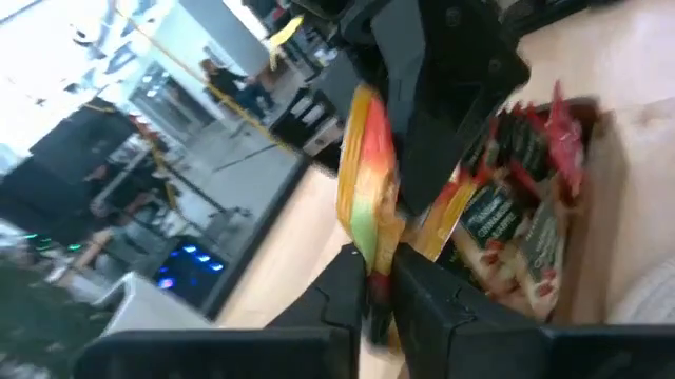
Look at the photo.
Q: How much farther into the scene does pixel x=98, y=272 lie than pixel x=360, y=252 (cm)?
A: about 243.1cm
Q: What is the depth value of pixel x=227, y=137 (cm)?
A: about 463.6cm
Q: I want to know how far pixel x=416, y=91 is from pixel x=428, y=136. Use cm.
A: about 1.5cm
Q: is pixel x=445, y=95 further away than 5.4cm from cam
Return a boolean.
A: true
